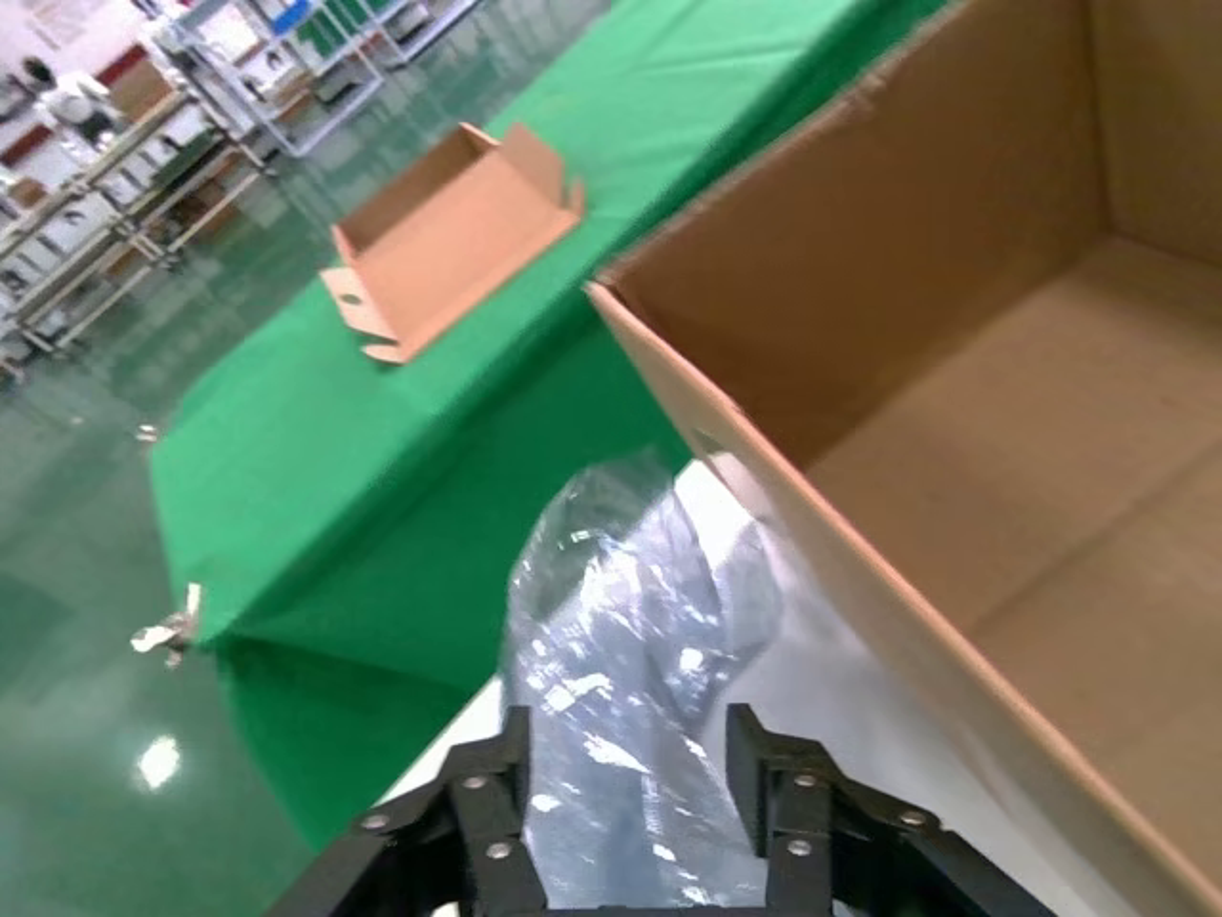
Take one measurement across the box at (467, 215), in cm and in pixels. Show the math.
True span: about 29.8 cm
Endpoints: (342, 316), (552, 149)
Span in the image = sqrt((552 - 342)^2 + (316 - 149)^2) = 268 px
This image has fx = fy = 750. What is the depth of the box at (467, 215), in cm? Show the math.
Distance = focal length * true span / span in the image = 750 * 29.8 / 268 = 83.4 cm
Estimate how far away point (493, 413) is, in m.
0.694
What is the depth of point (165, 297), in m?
5.662
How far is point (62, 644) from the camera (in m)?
2.720
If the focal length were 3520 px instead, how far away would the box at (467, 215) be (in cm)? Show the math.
Distance = focal length * true span / span in the image = 3520 * 29.8 / 268 = 391.4 cm
